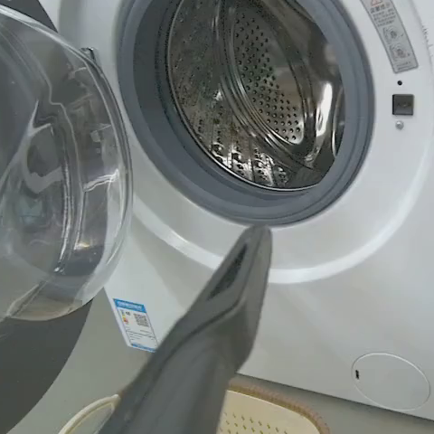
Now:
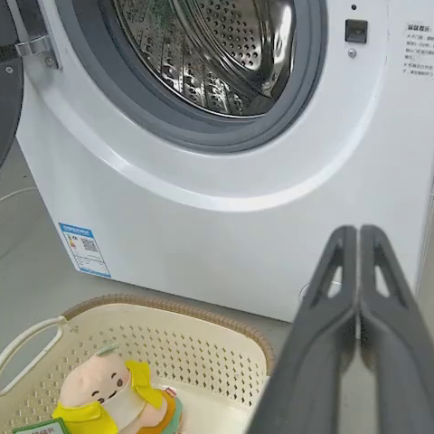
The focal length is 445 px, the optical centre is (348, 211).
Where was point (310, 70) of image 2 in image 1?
[359, 142]
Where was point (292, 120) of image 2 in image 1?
[342, 190]
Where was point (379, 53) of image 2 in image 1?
[426, 124]
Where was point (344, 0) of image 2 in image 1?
[390, 77]
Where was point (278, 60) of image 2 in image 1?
[319, 133]
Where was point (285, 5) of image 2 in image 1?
[326, 83]
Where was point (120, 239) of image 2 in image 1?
[172, 313]
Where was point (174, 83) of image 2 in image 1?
[224, 160]
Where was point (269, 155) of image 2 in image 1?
[320, 224]
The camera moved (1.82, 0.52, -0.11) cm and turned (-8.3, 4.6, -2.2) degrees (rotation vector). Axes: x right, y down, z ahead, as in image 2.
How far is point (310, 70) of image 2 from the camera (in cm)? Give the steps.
Match in image 1: (359, 142)
Lens distortion: small
Corrected for the turn = (359, 142) rotated by (8.3, -4.6, 2.2) degrees = (327, 74)
Shift in x = 327 - 310 = 17 px
Pixels from centre = 327 - 348 = -21 px
Depth = (focal length × move right - pixels from centre × move ahead) / shift = (445 × 1.82 - (-21) × (-0.11)) / 17 = (809.9 - 2.31) / 17 = 807.59 / 17 = 47.5 cm
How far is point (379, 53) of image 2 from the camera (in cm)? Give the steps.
Match in image 1: (426, 124)
Lens distortion: small
Corrected for the turn = (426, 124) rotated by (8.3, -4.6, 2.2) degrees = (397, 59)
Shift in x = 397 - 379 = 18 px
Pixels from centre = 397 - 348 = 49 px
Depth = (focal length × move right - pixels from centre × move ahead) / shift = (445 × 1.82 - 49 × (-0.11)) / 18 = (809.9 - (-5.39)) / 18 = 815.29 / 18 = 45.3 cm
